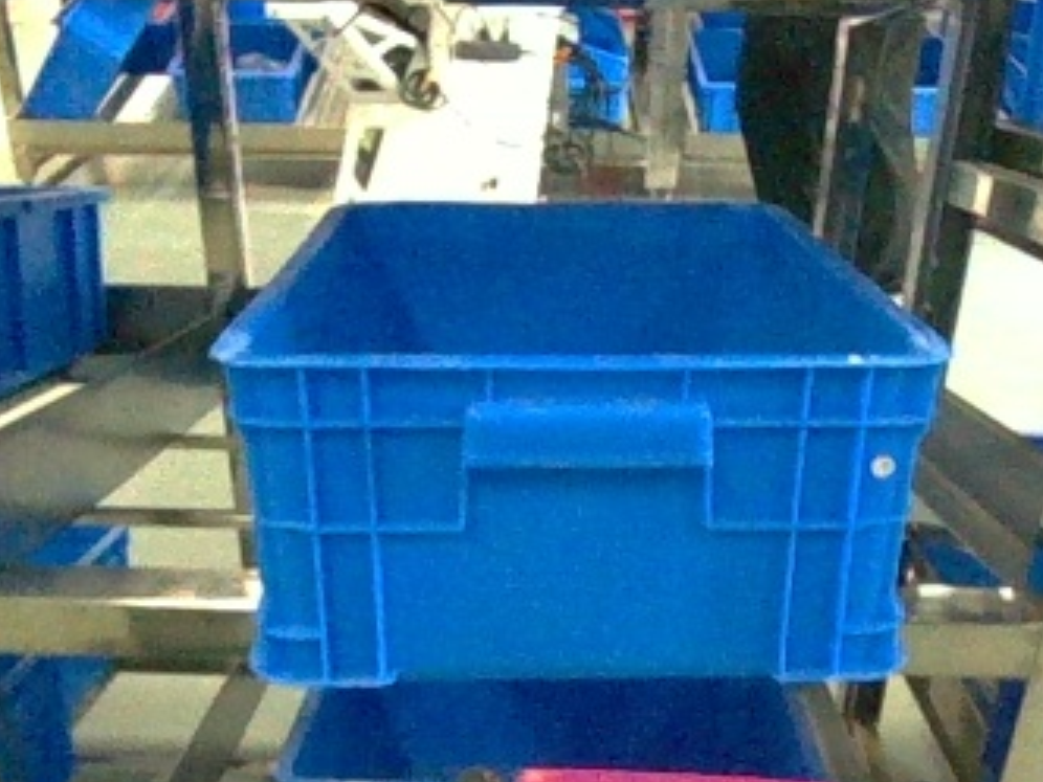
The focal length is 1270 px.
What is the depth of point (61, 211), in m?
1.085
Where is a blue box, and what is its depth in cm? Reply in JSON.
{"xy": [541, 460], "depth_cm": 53.2}
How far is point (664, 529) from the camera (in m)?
0.564
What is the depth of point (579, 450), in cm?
53.1
